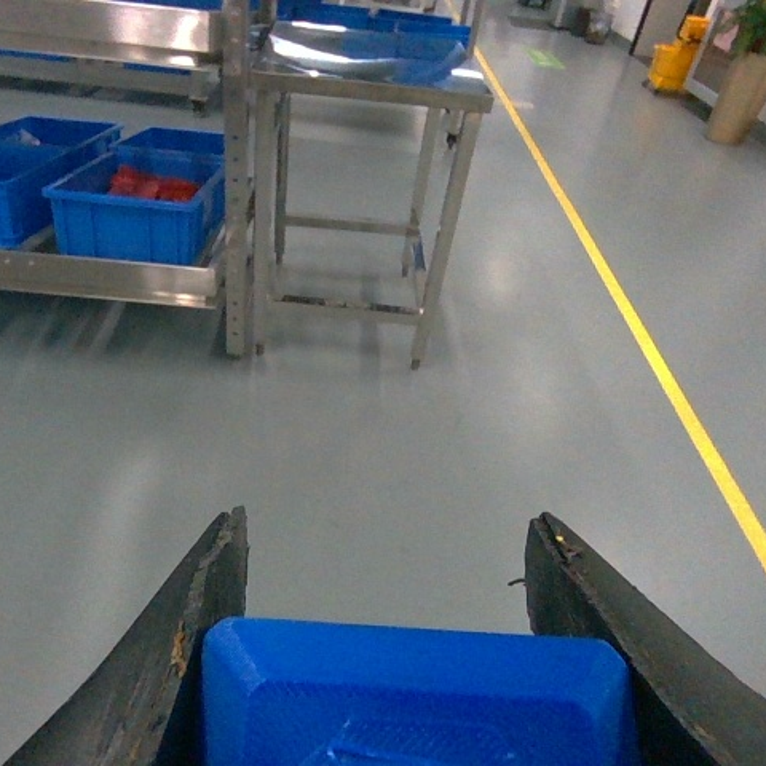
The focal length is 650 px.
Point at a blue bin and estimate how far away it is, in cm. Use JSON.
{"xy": [296, 693], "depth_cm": 6.3}
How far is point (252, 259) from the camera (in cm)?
176.9
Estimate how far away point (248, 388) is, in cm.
179.6
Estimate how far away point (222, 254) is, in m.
1.655
